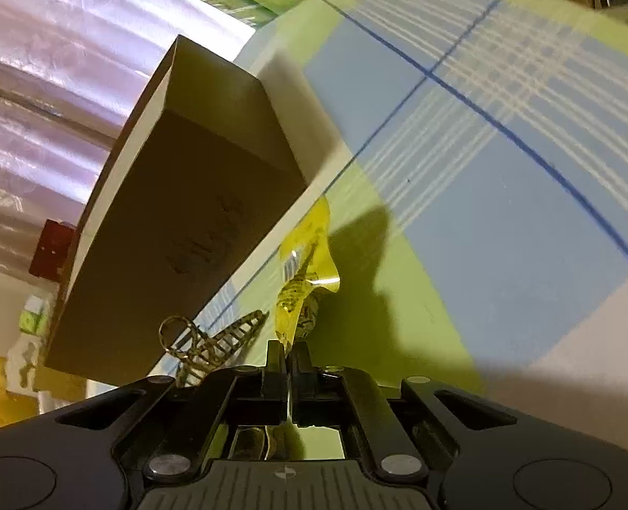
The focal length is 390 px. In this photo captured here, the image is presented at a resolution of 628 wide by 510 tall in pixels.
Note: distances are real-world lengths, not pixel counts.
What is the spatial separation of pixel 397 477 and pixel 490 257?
0.424ft

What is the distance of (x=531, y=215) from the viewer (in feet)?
0.497

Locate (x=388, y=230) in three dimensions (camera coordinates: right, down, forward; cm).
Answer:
(4.1, -1.4, 21.6)

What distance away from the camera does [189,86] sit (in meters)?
0.279

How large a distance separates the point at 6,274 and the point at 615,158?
92.79 inches

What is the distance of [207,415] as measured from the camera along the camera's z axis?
0.073m

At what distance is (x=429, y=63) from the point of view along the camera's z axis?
0.766 ft

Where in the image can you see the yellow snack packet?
[305, 255]

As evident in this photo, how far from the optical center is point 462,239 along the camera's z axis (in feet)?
0.580

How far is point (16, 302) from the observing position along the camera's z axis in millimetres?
1725

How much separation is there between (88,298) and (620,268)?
0.373 meters

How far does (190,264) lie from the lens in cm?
31.5

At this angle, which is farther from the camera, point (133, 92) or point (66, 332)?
point (133, 92)

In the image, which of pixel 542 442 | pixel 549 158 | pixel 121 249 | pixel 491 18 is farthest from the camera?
pixel 121 249

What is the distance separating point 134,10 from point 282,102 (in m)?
1.209

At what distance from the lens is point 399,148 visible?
0.231m

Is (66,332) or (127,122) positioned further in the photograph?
(127,122)

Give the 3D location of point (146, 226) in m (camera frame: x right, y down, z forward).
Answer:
(-0.126, -0.021, 0.276)
